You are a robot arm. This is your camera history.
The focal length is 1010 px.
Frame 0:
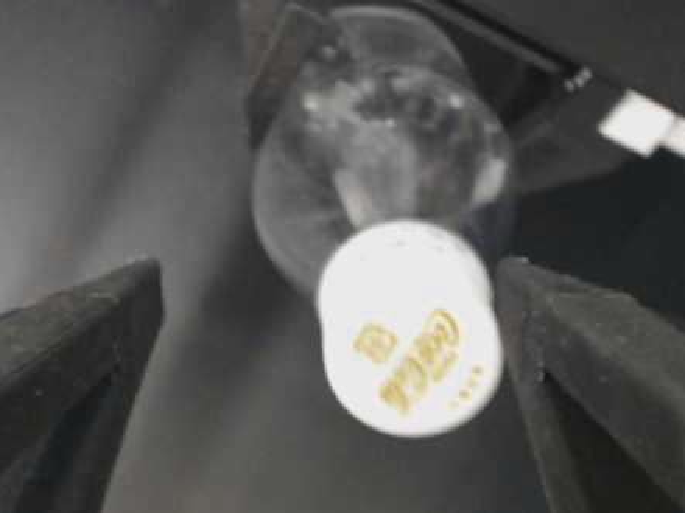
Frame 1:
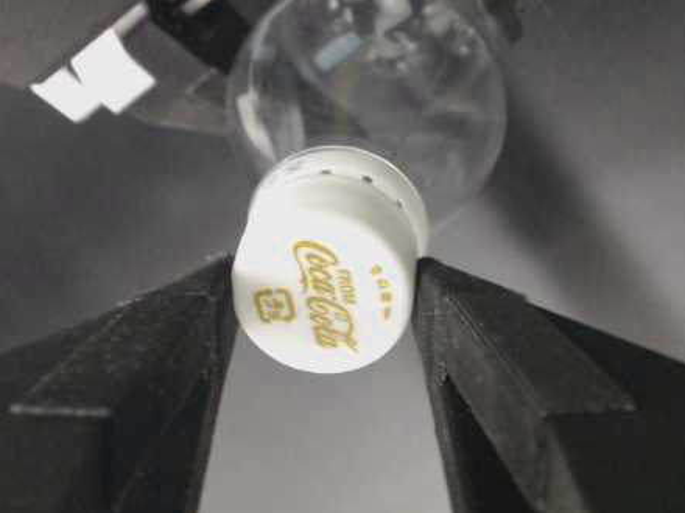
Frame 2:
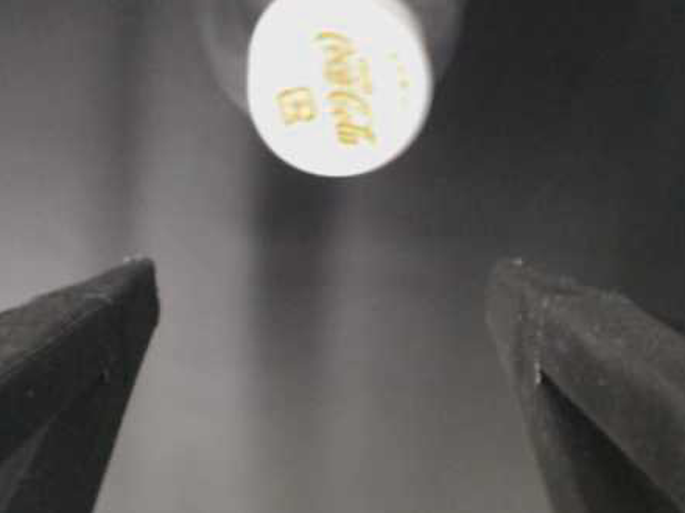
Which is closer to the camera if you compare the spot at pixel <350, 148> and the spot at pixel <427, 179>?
spot at pixel <350, 148>

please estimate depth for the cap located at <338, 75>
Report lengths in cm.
17.4

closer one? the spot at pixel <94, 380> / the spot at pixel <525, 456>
spot at pixel <94, 380>

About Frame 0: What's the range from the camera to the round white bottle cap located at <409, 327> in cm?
17.2

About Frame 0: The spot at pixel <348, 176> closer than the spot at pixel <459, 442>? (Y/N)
Y.

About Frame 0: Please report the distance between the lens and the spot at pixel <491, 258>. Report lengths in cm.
24.1

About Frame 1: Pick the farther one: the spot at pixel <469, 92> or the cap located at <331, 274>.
spot at pixel <469, 92>

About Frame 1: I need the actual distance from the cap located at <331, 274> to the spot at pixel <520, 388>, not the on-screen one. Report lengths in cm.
6.2

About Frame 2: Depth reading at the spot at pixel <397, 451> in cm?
42.3

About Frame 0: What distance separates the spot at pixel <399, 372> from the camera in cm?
17.5

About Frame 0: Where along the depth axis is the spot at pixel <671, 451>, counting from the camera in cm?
9.2

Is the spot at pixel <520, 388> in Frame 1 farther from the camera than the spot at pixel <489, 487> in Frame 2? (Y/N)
N.

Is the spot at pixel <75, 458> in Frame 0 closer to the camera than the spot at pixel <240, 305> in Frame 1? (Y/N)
Y.

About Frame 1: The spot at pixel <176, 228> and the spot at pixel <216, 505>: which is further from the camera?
spot at pixel <216, 505>

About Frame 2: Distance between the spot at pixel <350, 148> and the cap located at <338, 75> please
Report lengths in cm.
1.3

